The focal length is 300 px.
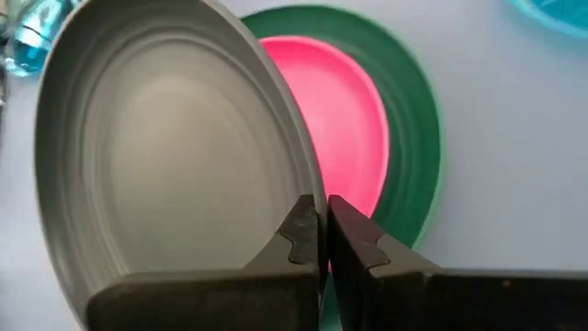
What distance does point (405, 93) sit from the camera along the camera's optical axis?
180 mm

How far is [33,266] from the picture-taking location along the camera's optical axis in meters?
0.297

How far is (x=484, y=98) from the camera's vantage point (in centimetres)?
19.7

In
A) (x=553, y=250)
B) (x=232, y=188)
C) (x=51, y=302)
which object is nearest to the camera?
(x=232, y=188)

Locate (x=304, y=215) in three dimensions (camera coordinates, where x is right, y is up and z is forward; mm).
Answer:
(3, -14, 88)

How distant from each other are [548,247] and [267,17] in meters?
0.236

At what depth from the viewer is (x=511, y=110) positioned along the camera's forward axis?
0.616 feet

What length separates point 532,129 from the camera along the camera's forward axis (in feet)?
0.590

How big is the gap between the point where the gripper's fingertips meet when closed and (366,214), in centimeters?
6.2

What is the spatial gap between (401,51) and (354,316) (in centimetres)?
16.8

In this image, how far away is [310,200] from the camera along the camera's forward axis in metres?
0.102

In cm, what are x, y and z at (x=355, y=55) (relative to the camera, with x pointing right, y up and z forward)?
(4.0, 7.4, 20.0)

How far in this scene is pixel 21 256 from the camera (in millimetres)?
308

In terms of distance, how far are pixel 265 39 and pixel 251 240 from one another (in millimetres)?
154

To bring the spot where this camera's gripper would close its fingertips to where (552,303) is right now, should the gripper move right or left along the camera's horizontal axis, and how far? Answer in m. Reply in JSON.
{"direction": "right", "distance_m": 0.022}

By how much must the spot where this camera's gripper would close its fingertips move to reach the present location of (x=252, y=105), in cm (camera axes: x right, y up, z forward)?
(-2.8, 4.4, 1.6)

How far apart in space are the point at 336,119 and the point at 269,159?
8.5 centimetres

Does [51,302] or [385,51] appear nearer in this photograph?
[385,51]

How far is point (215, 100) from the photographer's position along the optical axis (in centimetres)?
13.4

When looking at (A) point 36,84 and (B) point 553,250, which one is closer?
(B) point 553,250

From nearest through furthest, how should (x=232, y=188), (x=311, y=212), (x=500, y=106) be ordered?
(x=311, y=212), (x=232, y=188), (x=500, y=106)

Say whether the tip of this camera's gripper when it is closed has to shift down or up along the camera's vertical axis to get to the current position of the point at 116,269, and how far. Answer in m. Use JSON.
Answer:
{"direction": "down", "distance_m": 0.038}

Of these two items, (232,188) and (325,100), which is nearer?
(232,188)

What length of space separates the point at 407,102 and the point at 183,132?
127 mm

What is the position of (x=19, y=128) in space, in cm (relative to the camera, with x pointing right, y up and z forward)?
(-37.1, 5.2, 40.0)

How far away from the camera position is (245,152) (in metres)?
0.129

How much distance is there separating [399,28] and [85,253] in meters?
0.268
